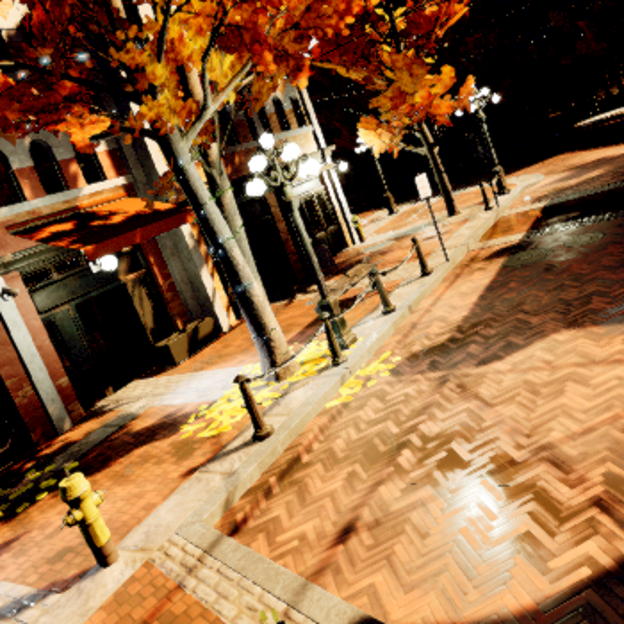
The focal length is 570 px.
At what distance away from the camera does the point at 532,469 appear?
5.08 metres

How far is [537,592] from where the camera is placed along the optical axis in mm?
3906

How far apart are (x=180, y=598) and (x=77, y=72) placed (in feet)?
26.0

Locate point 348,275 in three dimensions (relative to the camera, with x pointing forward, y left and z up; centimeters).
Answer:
(1217, -79, 82)

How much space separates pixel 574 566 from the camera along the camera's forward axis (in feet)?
13.1

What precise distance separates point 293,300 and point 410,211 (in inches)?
384

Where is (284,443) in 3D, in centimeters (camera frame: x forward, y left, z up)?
(726, 33, -159)

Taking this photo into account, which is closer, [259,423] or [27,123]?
[259,423]

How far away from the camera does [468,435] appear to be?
5965 millimetres

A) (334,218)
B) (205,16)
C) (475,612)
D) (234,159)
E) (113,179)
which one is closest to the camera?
(475,612)

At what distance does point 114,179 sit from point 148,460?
709 centimetres

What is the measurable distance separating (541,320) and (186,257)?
28.0ft

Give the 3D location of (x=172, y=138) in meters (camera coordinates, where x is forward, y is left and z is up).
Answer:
(7.89, 1.96, 2.46)

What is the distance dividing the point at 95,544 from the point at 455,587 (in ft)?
11.7

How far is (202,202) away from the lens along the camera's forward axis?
8.23m

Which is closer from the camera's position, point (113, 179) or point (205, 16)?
point (205, 16)

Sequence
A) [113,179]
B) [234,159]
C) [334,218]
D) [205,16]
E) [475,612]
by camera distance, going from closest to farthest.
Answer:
[475,612], [205,16], [113,179], [234,159], [334,218]

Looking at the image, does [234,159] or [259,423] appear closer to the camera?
[259,423]

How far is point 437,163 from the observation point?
677 inches

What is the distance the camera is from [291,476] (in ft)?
21.5

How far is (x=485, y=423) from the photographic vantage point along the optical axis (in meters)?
6.05

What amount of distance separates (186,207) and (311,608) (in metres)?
9.28

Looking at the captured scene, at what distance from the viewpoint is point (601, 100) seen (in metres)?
31.6
